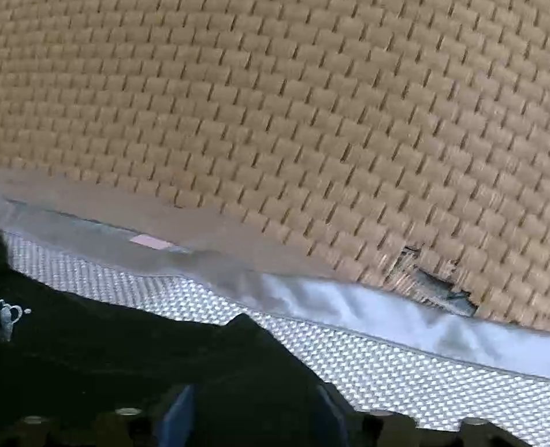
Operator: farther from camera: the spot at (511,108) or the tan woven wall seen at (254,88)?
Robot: tan woven wall seen at (254,88)
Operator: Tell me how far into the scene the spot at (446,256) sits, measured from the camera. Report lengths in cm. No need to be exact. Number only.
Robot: 25
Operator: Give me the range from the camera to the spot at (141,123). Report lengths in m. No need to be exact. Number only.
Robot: 0.31
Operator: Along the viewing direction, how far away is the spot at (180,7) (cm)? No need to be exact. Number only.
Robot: 28
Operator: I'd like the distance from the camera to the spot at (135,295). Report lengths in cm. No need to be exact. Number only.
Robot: 24
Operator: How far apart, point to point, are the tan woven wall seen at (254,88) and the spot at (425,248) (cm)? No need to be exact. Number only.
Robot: 15
